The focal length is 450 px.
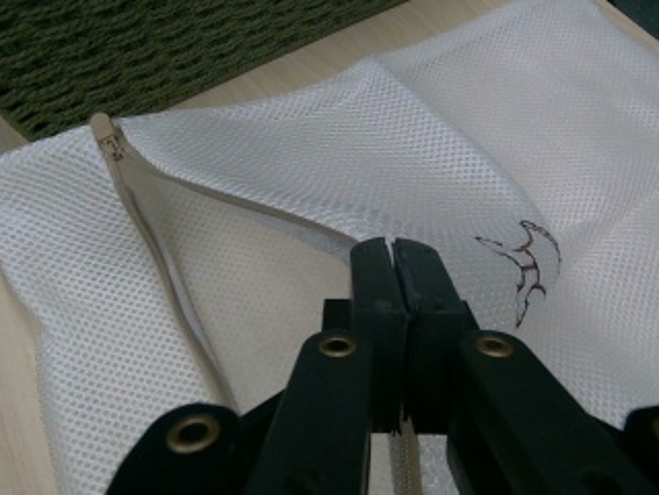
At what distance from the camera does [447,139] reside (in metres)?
0.273

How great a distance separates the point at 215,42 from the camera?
30.0 cm

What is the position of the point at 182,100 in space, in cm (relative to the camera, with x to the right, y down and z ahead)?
(-10.4, -10.5, 32.2)

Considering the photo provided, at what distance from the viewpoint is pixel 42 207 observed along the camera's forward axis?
0.244 m

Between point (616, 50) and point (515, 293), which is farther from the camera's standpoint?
point (616, 50)

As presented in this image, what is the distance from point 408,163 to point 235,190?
0.359 ft

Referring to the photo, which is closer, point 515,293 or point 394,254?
point 394,254

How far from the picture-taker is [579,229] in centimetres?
26.4

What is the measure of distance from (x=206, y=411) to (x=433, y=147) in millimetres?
241

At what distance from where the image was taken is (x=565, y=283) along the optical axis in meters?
0.252

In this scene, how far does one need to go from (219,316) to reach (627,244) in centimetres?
24.3

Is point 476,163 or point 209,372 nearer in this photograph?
point 209,372

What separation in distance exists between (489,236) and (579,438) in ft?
0.640

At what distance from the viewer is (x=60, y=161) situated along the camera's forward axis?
24.5 centimetres

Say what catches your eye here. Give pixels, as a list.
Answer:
- mesh (637,207)

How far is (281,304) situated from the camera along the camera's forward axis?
24.7cm

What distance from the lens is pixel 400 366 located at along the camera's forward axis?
82 millimetres

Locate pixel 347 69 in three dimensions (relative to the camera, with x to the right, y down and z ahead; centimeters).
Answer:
(1.3, -12.6, 31.6)
